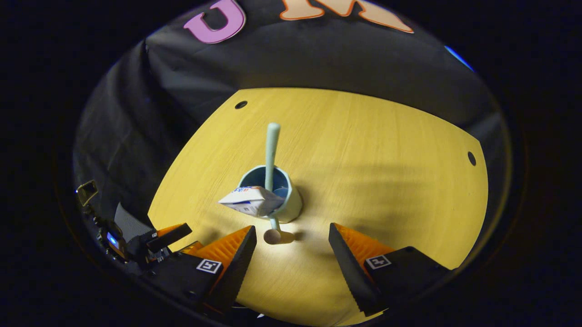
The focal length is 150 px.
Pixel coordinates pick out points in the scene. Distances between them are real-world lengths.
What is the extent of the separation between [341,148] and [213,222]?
0.35 metres

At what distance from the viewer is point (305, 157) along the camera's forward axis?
1.029 feet

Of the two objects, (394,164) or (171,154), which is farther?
(171,154)

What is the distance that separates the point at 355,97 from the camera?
1.327ft

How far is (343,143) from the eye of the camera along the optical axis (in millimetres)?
313

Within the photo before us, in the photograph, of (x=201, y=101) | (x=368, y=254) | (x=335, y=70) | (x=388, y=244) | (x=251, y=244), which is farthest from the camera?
(x=201, y=101)

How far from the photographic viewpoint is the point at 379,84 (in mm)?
335

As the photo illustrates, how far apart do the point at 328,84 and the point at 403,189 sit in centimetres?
45.1

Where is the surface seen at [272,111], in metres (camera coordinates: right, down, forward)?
(-0.061, -0.211, 0.445)

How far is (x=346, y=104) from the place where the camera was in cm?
39.1

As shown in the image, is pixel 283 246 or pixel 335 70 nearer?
pixel 283 246

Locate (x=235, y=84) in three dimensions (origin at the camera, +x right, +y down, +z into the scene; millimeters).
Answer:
(-281, -477, 585)

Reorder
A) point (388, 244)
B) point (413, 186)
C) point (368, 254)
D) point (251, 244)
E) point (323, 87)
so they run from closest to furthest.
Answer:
point (368, 254)
point (251, 244)
point (388, 244)
point (413, 186)
point (323, 87)

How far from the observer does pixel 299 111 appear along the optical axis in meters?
0.41

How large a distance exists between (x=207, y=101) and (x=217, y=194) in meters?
0.78

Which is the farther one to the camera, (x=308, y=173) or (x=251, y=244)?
(x=308, y=173)

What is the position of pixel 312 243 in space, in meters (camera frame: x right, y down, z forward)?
(0.037, 0.153, 0.224)

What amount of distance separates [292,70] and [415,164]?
52.2 cm

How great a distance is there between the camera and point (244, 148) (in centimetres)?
37.4

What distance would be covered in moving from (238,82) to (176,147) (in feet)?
2.41

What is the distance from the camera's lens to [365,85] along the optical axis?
36.9 centimetres

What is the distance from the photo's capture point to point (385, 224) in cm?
20.5

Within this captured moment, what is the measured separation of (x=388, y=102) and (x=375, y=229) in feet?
1.44
